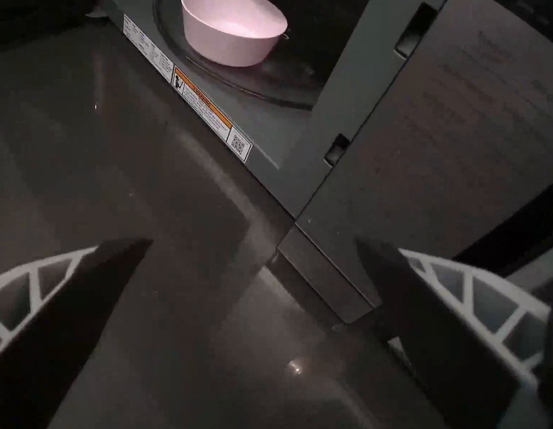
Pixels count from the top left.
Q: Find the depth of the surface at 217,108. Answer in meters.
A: about 0.337m
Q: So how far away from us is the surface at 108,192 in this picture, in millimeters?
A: about 299mm
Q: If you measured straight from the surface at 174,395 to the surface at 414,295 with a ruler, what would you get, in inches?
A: about 8.2in
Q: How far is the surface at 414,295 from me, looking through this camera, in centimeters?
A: about 9.0cm
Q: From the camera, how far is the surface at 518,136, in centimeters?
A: about 14.1cm
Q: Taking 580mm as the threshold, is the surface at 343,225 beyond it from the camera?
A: no
